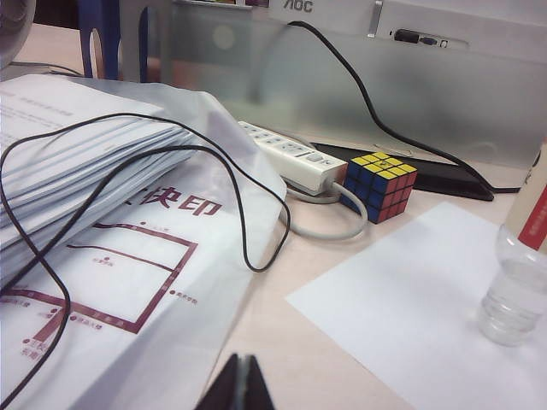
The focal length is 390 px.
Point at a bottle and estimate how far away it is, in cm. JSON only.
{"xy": [514, 305], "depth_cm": 29.1}
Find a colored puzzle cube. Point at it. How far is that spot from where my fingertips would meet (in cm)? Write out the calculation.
Where the fingertips would meet: at (242, 361), depth ≈ 9.5 cm
Colored puzzle cube: at (379, 178), depth ≈ 42.3 cm
Ahead = object depth - fingertip depth = 42.3 - 9.5 = 32.8 cm
Right of the fingertips ≈ 11.6 cm
Down from the fingertips ≈ -6.7 cm
Straight-line distance = √(ahead² + right² + down²) = √(32.8² + 11.6² + (-6.7)²) = 35.4 cm
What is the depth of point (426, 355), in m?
0.29
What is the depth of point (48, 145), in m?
0.33
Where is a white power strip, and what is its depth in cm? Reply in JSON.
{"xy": [310, 170], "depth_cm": 45.1}
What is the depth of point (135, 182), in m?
0.36
